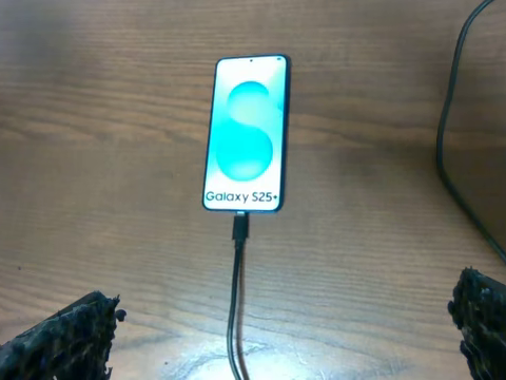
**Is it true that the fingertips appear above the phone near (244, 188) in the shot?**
no

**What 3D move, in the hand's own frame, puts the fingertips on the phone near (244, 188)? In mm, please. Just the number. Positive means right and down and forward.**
[-25, 61, 217]

